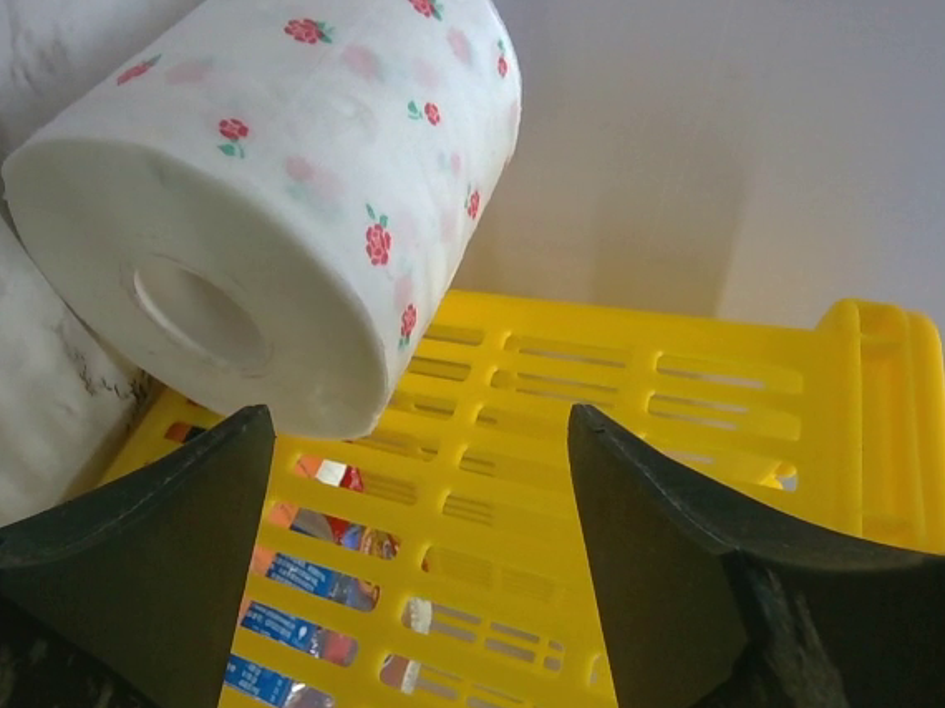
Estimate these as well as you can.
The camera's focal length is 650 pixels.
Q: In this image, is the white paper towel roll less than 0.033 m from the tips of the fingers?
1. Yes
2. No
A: 2
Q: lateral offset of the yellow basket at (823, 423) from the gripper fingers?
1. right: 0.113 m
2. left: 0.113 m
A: 1
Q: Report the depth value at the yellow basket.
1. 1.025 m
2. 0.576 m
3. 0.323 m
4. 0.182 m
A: 4
